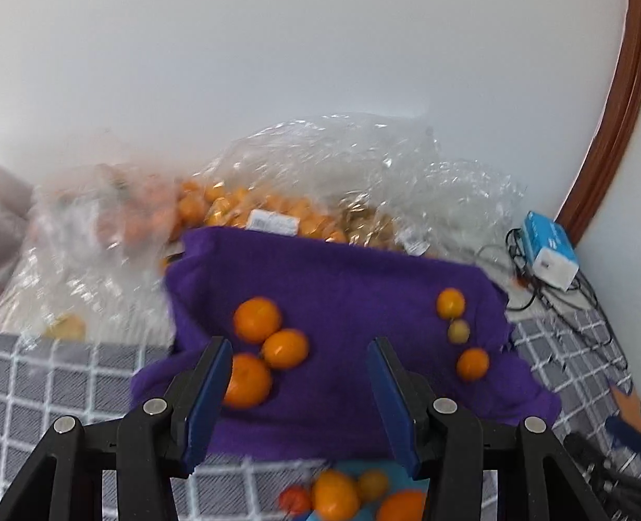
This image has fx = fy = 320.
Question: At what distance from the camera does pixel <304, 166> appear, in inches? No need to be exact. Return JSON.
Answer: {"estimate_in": 15}

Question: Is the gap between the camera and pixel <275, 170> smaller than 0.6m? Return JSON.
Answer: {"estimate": true}

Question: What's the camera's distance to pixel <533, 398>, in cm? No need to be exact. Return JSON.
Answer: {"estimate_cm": 23}

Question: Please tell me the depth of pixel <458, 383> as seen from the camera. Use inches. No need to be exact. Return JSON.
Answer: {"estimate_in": 11}

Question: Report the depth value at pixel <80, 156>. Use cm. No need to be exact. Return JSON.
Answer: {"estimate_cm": 35}

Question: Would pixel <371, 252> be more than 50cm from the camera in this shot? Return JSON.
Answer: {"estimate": false}

